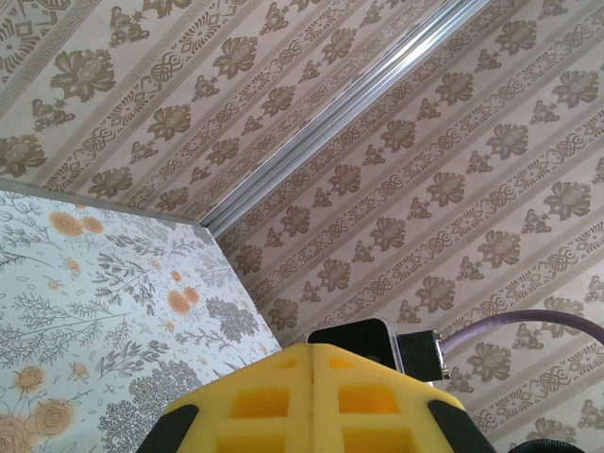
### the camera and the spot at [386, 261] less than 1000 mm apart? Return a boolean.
true

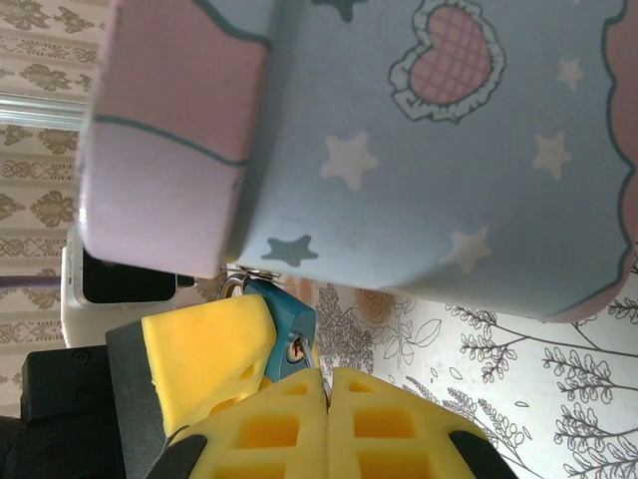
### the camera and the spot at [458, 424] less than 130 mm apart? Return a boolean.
true

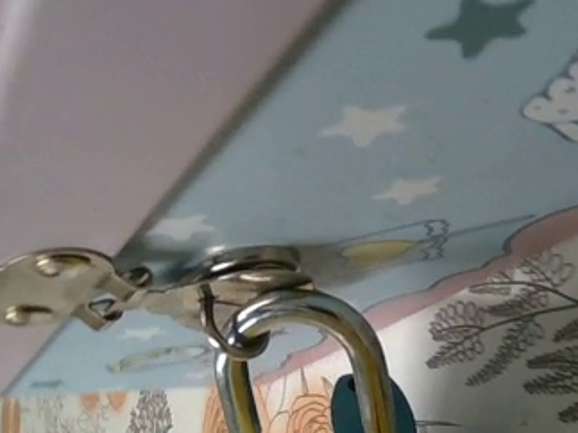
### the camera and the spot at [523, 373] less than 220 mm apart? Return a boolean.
true

